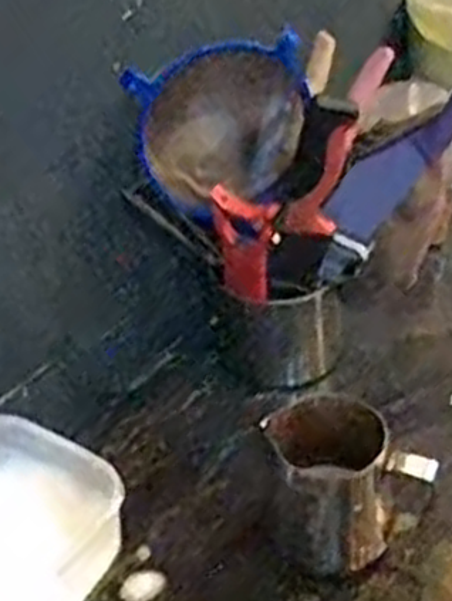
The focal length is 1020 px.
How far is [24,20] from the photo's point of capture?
0.797m

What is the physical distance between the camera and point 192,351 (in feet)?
2.854

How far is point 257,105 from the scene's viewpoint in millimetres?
796

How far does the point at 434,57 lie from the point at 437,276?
0.734 ft

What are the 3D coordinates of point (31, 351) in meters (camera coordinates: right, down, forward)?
(-0.158, 0.042, 0.846)

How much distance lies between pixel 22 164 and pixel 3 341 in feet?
0.470

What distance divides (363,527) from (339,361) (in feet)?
0.663

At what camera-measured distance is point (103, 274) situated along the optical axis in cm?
85.0

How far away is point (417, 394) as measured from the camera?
0.896 m

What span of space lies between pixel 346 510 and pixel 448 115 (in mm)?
311

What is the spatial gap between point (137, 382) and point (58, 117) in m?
0.222

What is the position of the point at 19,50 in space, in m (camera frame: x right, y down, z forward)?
(-0.157, -0.190, 0.805)

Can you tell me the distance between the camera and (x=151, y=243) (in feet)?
2.819

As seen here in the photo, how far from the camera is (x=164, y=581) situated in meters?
0.740

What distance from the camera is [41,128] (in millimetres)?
825

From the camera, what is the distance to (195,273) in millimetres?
868

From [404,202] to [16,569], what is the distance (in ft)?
1.321

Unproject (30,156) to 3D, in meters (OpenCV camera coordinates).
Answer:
(-0.153, -0.112, 0.824)
